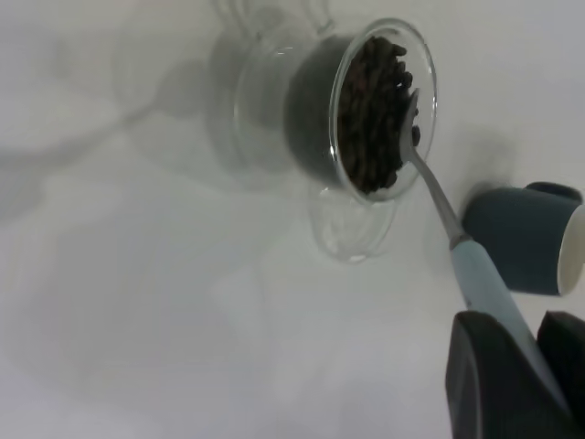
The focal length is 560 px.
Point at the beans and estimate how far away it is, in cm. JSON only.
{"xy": [366, 120], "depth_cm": 27.4}
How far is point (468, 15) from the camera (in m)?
0.477
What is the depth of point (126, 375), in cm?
29.3
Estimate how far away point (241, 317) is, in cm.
34.3
